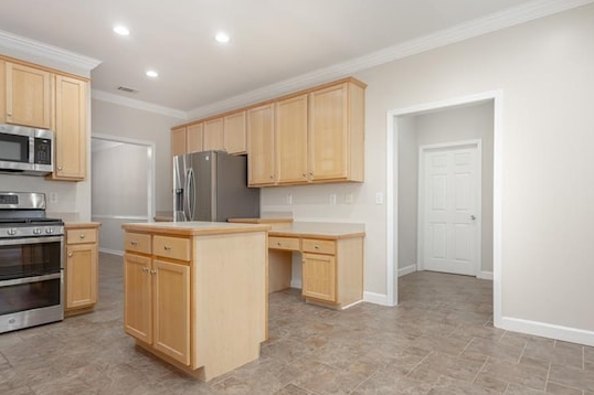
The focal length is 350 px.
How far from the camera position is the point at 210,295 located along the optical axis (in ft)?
6.95

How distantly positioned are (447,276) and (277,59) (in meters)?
4.01

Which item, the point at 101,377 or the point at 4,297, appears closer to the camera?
the point at 101,377

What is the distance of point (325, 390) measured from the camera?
1994 millimetres

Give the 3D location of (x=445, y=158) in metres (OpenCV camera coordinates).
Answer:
(2.41, -0.63, 5.76)

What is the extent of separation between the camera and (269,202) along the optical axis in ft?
16.5

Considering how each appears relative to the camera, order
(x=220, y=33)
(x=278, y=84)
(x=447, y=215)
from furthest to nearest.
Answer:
(x=447, y=215)
(x=278, y=84)
(x=220, y=33)

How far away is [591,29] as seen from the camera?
276cm

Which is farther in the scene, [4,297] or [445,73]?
[445,73]

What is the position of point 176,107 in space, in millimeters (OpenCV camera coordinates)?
(-2014, -1493, 5949)

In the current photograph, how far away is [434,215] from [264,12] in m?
4.26

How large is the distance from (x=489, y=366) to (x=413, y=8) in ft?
9.26

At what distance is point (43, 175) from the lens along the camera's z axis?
367 cm

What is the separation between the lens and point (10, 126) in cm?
328

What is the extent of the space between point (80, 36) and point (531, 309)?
15.8 feet

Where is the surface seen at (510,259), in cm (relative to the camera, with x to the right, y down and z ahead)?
(186, 55, 306)

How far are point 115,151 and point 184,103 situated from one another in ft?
12.0

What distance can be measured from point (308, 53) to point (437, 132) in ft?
9.53

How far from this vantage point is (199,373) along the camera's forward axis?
6.90 ft

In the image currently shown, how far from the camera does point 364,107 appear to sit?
405cm

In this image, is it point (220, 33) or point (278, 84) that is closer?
point (220, 33)

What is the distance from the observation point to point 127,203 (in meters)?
7.90

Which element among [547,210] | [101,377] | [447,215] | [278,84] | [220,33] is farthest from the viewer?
[447,215]
